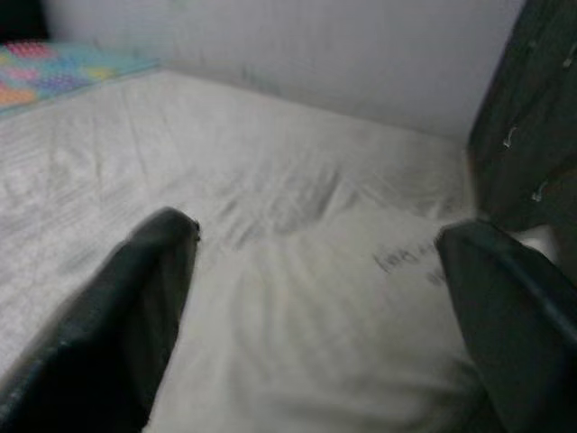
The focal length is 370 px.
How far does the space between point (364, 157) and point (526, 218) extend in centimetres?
54.0

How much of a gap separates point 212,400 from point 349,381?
115 mm

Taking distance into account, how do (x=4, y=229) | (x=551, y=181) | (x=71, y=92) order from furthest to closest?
(x=71, y=92)
(x=4, y=229)
(x=551, y=181)

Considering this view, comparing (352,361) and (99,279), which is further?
(352,361)

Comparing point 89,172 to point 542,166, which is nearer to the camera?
point 542,166

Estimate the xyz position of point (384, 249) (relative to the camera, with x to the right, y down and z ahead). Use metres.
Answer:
(0.115, 0.046, 0.450)

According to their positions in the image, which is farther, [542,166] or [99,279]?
[542,166]

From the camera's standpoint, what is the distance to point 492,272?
0.254 feet

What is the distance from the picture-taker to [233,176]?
0.90 meters

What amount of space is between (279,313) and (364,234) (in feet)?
0.58

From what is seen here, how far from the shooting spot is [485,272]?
8.0 centimetres

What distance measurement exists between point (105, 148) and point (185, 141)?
201 mm

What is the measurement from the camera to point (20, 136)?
925 mm

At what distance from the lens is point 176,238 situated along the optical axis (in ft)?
0.28

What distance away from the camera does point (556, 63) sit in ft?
2.17

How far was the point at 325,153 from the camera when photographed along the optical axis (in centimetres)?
106.1

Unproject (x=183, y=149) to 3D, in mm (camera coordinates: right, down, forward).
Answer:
(-286, -166, 975)

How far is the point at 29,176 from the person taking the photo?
0.79 meters

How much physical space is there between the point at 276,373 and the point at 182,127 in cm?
92.1

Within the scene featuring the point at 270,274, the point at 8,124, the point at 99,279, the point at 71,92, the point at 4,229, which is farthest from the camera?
the point at 71,92

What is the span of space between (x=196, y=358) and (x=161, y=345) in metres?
0.27

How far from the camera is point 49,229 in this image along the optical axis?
2.164ft

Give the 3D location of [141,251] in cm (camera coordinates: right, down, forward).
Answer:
(-3.0, 0.8, 7.4)
